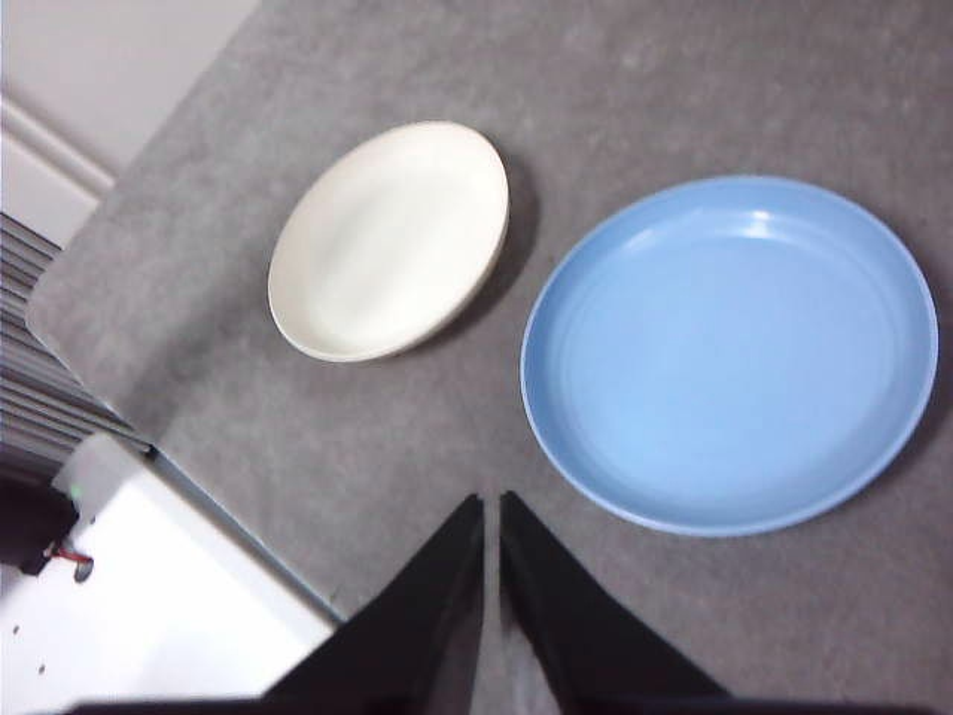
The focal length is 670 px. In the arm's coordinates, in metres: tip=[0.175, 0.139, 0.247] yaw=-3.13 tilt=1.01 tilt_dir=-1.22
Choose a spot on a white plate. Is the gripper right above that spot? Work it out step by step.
White plate: at (389, 237)
Going straight down, the gripper lands at: (729, 669)
Gap right in the image ≈ -0.188 m
Gap up in the image ≈ 0.303 m
Image right, in the arm's axes = (cos(yaw), sin(yaw)) = (cos(-3.13), sin(-3.13)) = (-1.000, -0.012)
Image up, in the arm's axes = (-sin(yaw), cos(yaw)) = (0.012, -1.000)
Move = gap right × image right + gap up × image up = -0.188 × (-1.000, -0.012) + 0.303 × (0.012, -1.000) = (0.192, -0.301) m
New position = tip + move = (0.175, 0.139) + (0.192, -0.301) = (0.367, -0.162) m
Distance to move = √(0.192² + (-0.301)²) = 0.357 m
Lined up (within 0.02 m)? 0.357 ≥ 0.02, so no
